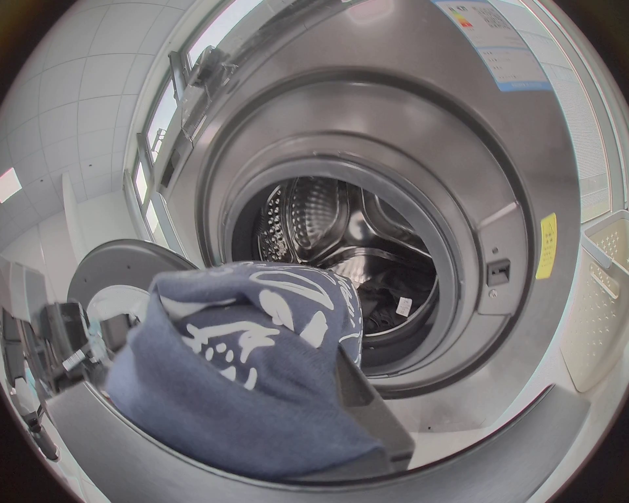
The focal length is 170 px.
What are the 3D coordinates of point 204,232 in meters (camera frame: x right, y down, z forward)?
(-0.196, -0.031, 0.267)

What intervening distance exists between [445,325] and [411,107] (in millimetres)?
195

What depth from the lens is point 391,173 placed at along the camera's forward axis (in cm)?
11.5

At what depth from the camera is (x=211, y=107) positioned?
14.8 centimetres

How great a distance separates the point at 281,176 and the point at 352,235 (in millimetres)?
319

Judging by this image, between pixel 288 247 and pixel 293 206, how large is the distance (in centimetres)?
13.5

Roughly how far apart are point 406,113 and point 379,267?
399 millimetres

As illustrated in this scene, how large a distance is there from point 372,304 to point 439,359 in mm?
149

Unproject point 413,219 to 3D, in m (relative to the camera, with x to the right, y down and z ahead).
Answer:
(0.075, -0.024, 0.119)

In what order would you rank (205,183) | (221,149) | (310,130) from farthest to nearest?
(205,183) > (221,149) > (310,130)

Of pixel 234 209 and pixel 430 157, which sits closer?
pixel 430 157

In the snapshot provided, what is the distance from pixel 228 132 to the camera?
15.9cm

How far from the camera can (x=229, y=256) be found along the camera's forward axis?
0.25 meters

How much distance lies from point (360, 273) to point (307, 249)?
0.607ft

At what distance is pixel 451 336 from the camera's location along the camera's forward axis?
13.9 centimetres

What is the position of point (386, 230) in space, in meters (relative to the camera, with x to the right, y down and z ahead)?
(0.173, -0.049, 0.396)

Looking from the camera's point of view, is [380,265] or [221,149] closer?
[221,149]

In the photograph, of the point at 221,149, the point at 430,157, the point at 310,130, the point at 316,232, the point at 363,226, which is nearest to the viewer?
the point at 430,157

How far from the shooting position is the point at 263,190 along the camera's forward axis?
0.591 feet

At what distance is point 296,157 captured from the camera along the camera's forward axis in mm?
143

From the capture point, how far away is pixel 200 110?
15.3 centimetres

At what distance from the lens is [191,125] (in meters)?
0.17

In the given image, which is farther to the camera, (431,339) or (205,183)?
(205,183)
